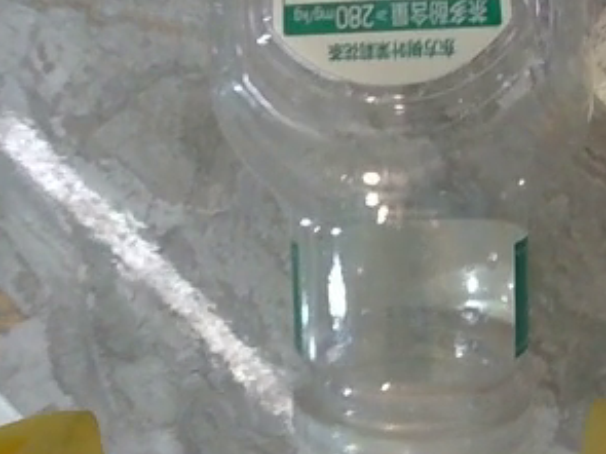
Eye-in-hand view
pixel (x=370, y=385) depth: 134 millimetres
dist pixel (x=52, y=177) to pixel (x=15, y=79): 24 millimetres
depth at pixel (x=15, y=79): 179 millimetres
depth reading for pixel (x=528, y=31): 114 millimetres
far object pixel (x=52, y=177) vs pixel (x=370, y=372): Pixel (x=52, y=177)
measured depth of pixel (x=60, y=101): 177 millimetres
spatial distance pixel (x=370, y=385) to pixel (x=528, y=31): 62 millimetres
